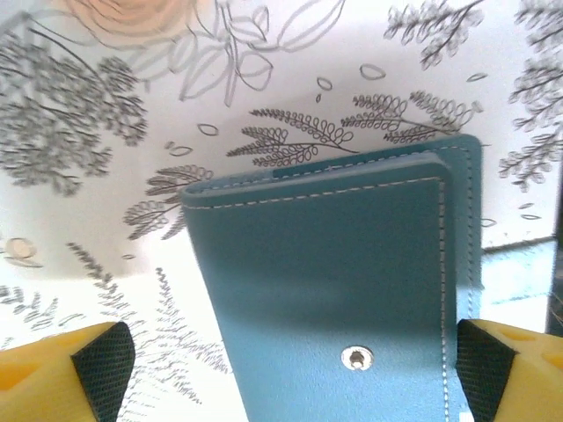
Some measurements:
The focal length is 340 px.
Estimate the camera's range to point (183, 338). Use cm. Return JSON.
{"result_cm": 12.2}

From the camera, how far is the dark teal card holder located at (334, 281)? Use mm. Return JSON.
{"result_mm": 86}

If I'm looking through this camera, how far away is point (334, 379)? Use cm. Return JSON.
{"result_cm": 9.9}

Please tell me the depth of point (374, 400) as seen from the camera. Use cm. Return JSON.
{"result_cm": 10.1}

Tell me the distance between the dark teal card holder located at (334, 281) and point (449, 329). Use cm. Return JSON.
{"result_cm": 3.4}

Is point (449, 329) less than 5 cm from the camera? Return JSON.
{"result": false}

